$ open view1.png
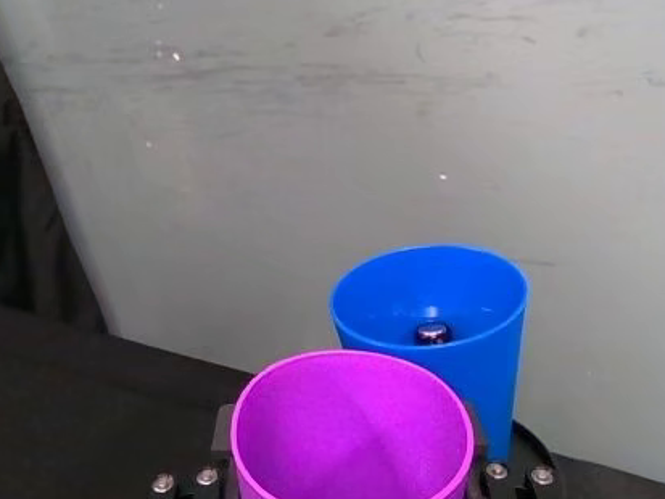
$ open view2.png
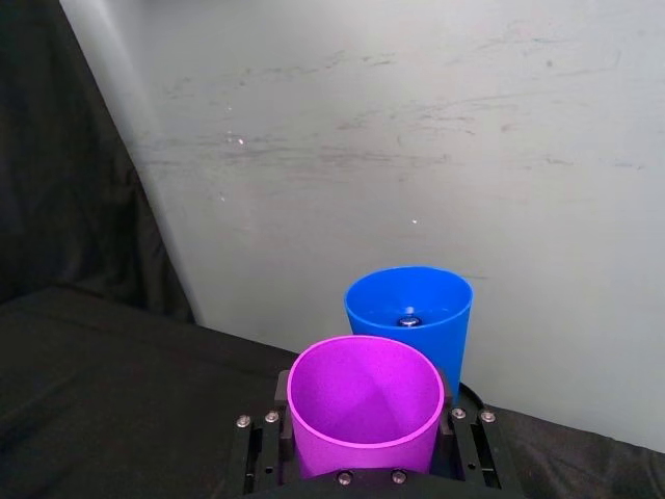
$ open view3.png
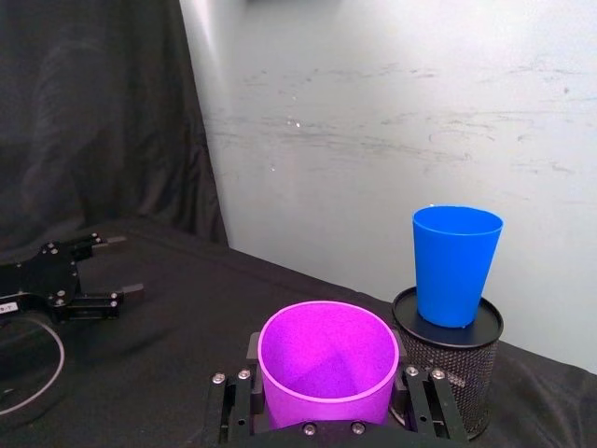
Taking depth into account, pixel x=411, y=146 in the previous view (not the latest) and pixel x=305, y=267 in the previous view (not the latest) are 33 centimeters apart.
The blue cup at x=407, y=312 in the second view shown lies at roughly 23 centimeters from the camera.
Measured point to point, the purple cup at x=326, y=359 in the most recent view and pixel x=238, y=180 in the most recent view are 92 centimeters apart.
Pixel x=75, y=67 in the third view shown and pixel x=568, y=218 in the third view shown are 92 centimeters apart.
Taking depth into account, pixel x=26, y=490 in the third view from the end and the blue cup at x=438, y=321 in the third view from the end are 31 centimeters apart.
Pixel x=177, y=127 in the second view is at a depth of 82 centimeters.
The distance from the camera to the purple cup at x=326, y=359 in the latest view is 16 centimeters.
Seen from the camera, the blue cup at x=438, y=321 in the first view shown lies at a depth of 23 centimeters.
